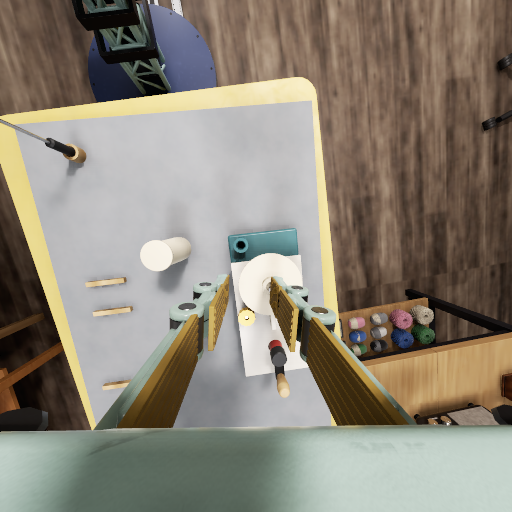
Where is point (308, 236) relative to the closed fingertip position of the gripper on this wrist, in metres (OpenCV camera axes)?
(0.095, -0.075, 0.128)

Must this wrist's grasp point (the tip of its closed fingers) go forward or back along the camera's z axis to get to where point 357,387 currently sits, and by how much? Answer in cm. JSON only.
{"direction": "back", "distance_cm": 12.6}

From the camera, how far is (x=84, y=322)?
0.32 metres

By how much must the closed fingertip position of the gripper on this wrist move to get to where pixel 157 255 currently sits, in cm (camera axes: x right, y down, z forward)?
(-11.2, -4.2, 3.3)

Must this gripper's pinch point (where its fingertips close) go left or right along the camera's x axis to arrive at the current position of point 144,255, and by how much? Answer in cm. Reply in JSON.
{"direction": "left", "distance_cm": 12.8}

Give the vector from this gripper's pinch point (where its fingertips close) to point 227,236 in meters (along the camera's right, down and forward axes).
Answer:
(-0.041, -0.074, 0.119)

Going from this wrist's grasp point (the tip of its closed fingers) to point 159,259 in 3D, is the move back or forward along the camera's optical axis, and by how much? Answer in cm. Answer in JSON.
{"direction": "forward", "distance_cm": 3.4}

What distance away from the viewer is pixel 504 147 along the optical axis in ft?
3.77

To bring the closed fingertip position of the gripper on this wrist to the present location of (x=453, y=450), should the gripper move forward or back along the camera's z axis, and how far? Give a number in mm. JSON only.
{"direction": "back", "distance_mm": 171}

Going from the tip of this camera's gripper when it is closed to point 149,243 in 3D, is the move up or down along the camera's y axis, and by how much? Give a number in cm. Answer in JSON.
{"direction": "up", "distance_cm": 5.6}

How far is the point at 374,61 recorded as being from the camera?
3.394 ft

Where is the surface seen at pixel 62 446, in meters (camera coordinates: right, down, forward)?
(-0.023, 0.023, 0.023)

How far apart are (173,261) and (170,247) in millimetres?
24

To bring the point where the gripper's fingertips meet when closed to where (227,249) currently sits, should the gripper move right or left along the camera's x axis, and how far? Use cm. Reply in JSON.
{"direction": "left", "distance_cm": 4.2}

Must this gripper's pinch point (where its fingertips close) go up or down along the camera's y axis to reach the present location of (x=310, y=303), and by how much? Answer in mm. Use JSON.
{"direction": "down", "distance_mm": 44}

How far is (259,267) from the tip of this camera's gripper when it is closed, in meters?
0.07

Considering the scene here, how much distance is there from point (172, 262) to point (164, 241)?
0.094 ft

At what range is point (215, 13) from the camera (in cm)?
95.6

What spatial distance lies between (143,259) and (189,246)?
0.08 meters

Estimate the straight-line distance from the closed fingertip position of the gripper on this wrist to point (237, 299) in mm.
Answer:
102
